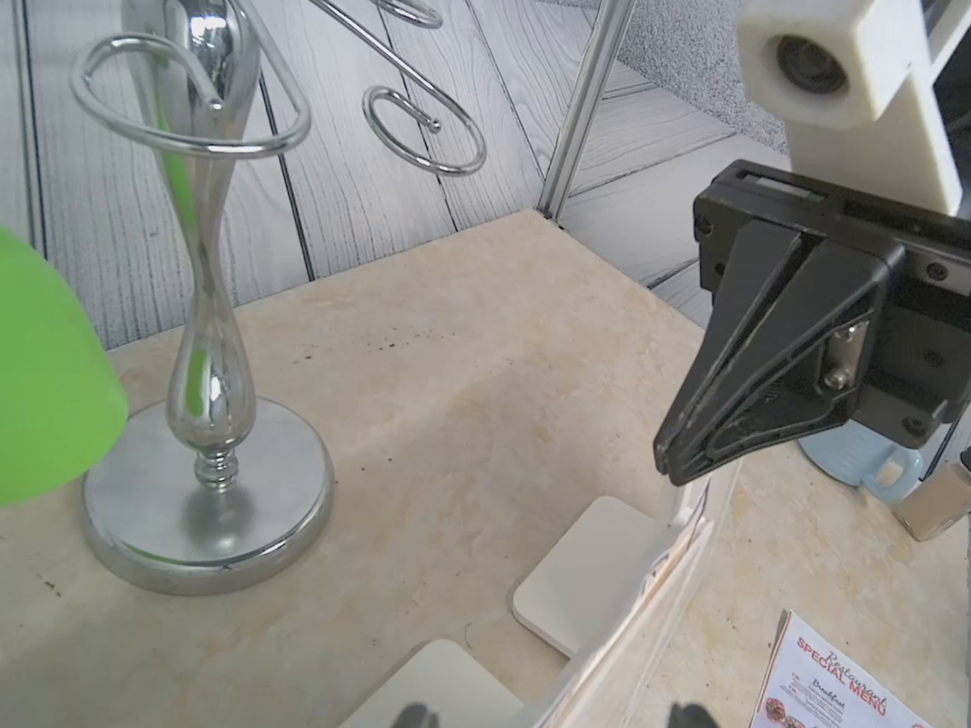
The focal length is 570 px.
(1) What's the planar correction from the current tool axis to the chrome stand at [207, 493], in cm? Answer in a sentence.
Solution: To line the gripper up with the chrome stand at [207, 493] in its own frame, it should move 21.1 centimeters to the left and 12.8 centimeters down.
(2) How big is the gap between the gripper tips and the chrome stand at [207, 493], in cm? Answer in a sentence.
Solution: The distance separating the chrome stand at [207, 493] from the fingertips is 34.2 centimeters.
